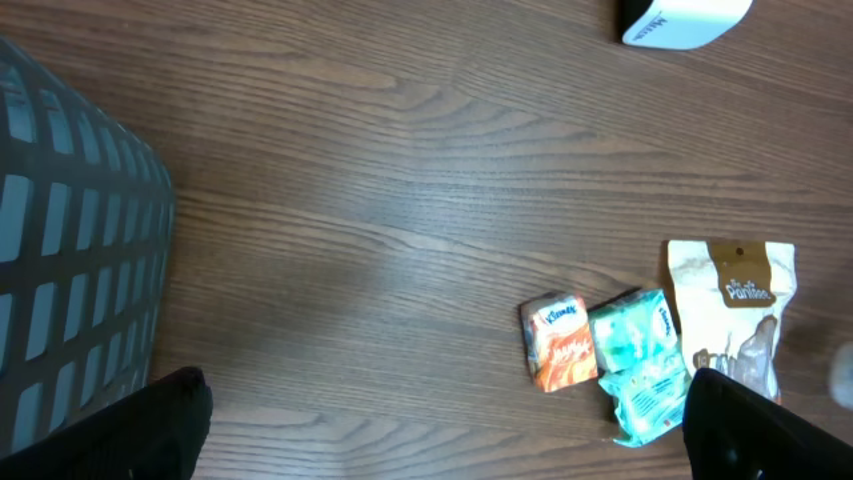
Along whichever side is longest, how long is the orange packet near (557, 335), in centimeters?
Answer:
7.8 cm
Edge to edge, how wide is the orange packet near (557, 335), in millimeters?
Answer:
54 mm
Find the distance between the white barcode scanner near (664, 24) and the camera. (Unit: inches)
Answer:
14.4 in
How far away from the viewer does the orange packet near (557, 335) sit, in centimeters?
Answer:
36.2 cm
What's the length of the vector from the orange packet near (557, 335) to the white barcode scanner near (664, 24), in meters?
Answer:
0.280 m
